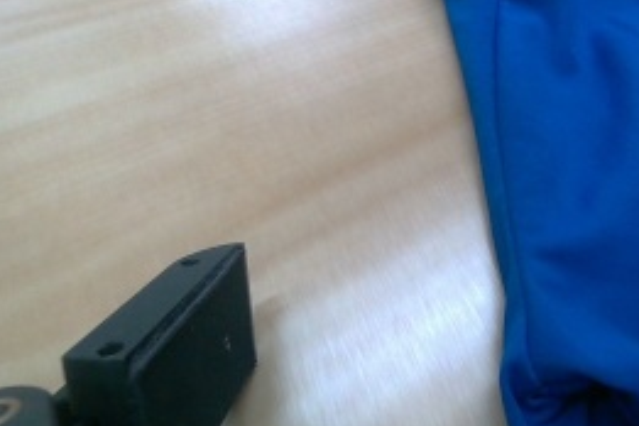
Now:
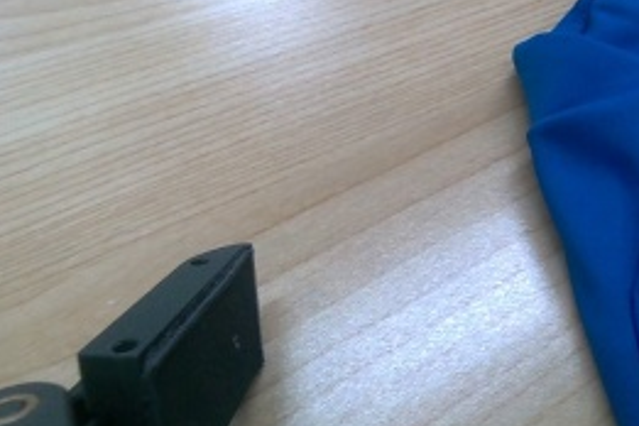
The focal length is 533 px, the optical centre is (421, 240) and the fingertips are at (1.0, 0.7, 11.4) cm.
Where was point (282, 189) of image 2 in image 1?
[281, 176]
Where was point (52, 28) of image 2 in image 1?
[90, 2]
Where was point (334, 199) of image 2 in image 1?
[331, 187]
